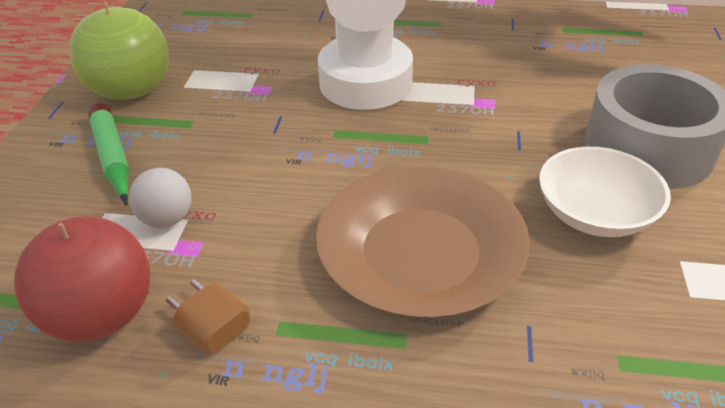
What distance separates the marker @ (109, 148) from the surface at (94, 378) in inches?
8.0 inches.
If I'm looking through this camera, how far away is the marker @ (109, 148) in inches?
20.7 inches.
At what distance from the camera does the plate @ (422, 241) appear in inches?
18.3 inches.
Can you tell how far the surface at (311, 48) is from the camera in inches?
26.6 inches.
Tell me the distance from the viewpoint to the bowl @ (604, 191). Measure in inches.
19.6 inches.
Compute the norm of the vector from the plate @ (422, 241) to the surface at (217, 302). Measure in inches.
5.8 inches.
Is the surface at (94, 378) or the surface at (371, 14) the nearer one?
The surface at (94, 378).
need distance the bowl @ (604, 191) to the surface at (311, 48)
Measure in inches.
12.9 inches.
